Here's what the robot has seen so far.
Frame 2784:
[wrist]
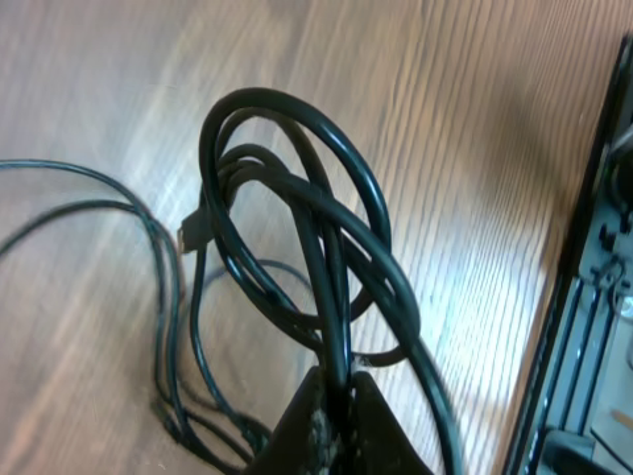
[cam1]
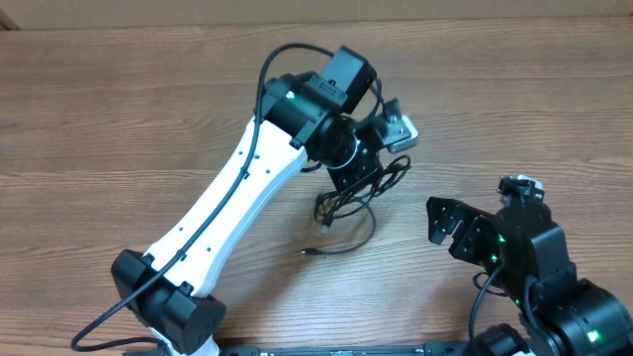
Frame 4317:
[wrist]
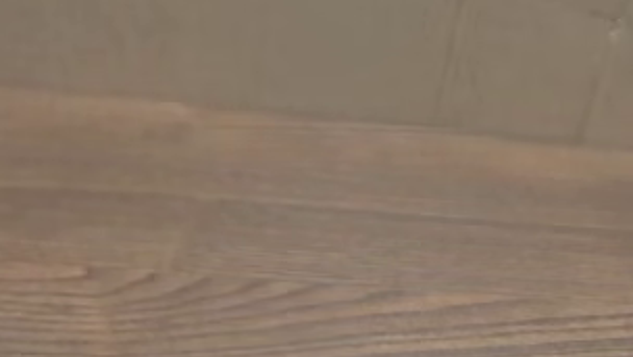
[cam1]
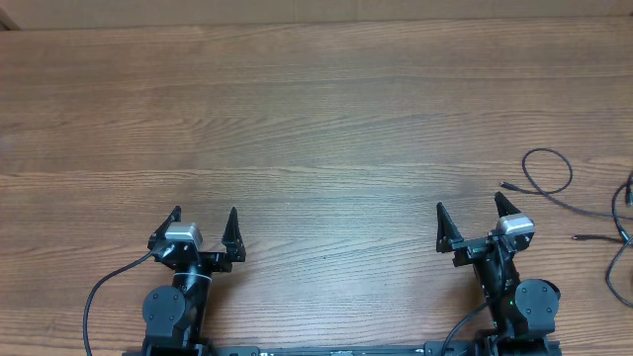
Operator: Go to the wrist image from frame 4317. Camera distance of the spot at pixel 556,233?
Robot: The depth is 491 mm.
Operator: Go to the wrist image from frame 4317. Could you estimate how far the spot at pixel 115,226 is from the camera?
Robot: Its depth is about 437 mm.
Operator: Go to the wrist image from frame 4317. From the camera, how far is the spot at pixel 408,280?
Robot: Estimated at 417 mm.
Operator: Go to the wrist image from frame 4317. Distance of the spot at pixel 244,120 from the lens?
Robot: Estimated at 602 mm.
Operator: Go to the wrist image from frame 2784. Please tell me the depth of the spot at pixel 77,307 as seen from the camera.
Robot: It's 305 mm away.
